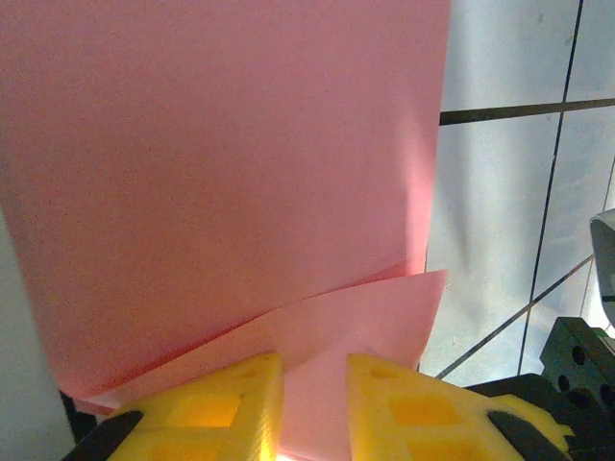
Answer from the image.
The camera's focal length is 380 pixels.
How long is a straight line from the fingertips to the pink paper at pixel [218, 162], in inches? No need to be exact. approx. 2 inches
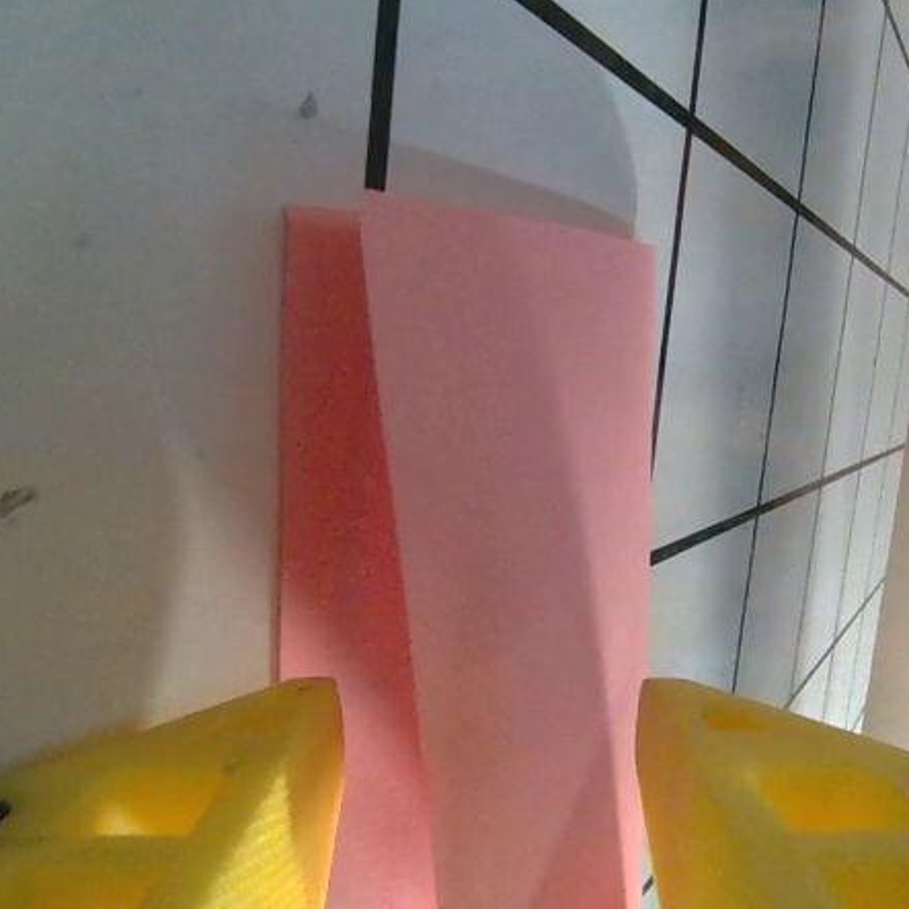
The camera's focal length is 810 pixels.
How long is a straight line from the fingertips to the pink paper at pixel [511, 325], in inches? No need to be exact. approx. 2 inches
